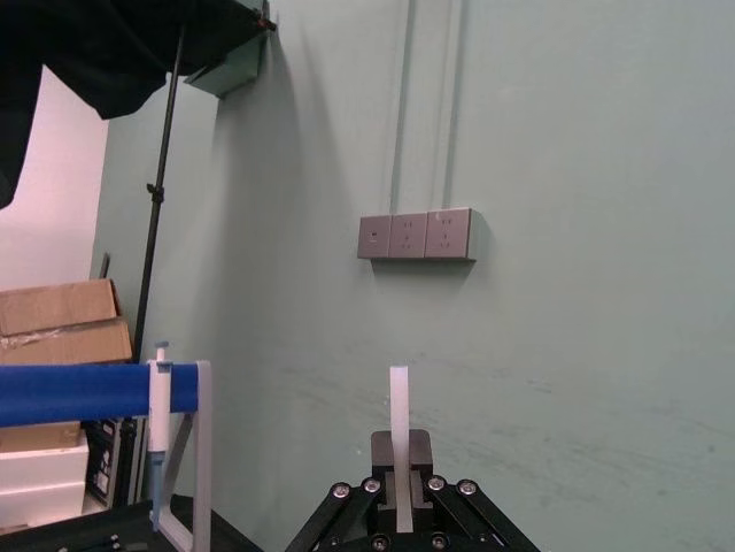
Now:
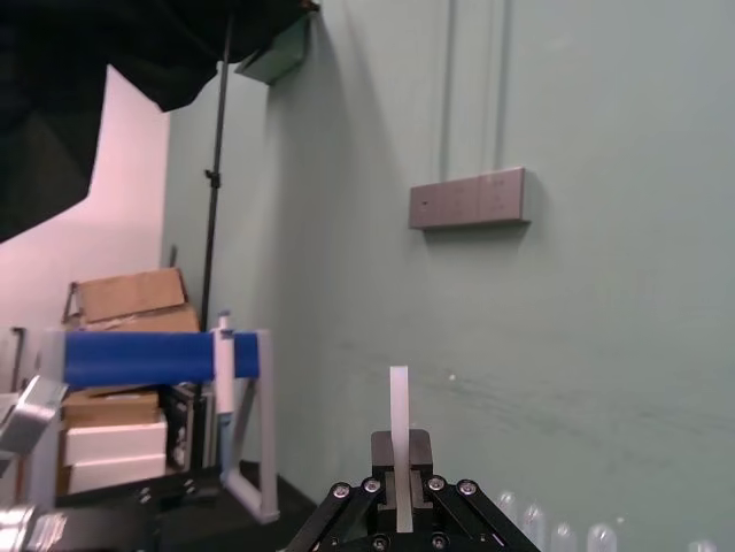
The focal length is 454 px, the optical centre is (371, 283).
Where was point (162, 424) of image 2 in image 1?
[83, 448]
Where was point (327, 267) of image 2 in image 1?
[273, 290]
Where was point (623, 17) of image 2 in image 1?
[564, 77]
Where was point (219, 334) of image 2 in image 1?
[156, 367]
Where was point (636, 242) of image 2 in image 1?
[572, 287]
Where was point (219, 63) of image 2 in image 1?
[168, 74]
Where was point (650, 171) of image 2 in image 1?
[586, 222]
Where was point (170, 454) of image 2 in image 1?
[91, 480]
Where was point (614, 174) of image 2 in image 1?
[554, 221]
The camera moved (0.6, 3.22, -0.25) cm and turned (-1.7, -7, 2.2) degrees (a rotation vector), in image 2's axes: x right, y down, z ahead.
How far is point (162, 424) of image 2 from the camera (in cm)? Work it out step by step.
Same point in image 1: (83, 448)
Lens distortion: small
With the camera's turn undone = (83, 448) rotated by (1.7, 7, -2.2) degrees = (164, 432)
Parallax in y = 432 − 424 = 8 px, too small to triangulate
Estimated depth ≈ 163.7 cm
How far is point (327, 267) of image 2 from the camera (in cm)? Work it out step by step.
Same point in image 1: (273, 290)
Lens distortion: small
With the camera's turn undone = (273, 290) rotated by (1.7, 7, -2.2) degrees = (330, 279)
Parallax in y = 279 − 267 = 12 px
Pixels from centre = 279 − 283 = -4 px
Depth = (focal length × move down − pixels from centre × move ahead) / parallax = (454 × 3.22 − (-4) × (-0.25)) / 12 = (1461.88 − 1) / 12 = 1460.88 / 12 = 121.7 cm
